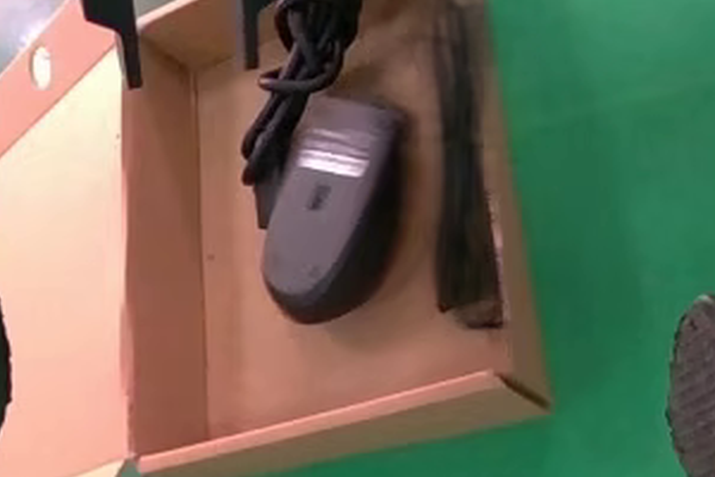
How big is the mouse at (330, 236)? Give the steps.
Real size ≈ 10.1 cm
Edges: (313, 323), (357, 101)
Size in pixels = √((357 − 313)² + (323 − 101)²) = 226 px
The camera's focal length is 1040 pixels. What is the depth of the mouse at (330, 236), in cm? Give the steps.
Distance = focal length × real size / size in pixels = 1040 × 10.1 / 226 = 46.5 cm
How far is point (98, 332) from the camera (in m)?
0.547
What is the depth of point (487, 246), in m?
0.427
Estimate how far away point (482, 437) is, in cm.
42.7
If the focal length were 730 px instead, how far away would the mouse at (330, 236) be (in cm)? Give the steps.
Distance = focal length × real size / size in pixels = 730 × 10.1 / 226 = 32.6 cm
